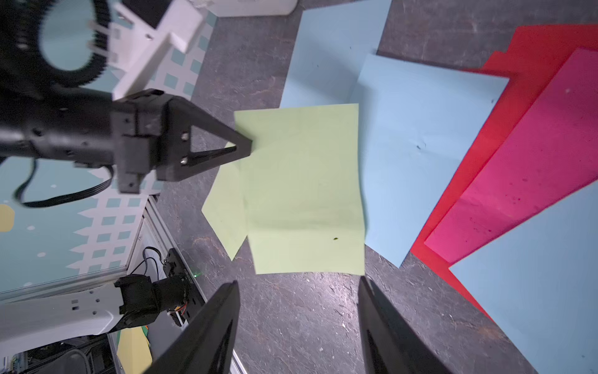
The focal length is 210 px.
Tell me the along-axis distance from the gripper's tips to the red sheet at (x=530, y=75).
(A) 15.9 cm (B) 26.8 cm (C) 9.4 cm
(A) 15.9 cm
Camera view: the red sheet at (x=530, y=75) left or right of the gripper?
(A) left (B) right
(B) right
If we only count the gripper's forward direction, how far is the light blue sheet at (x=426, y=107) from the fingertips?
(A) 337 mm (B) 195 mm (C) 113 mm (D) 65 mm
(B) 195 mm
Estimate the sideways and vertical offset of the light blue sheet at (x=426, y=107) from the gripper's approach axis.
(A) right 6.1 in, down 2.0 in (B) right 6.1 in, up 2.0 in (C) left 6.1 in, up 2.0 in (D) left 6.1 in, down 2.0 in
(B) right 6.1 in, up 2.0 in
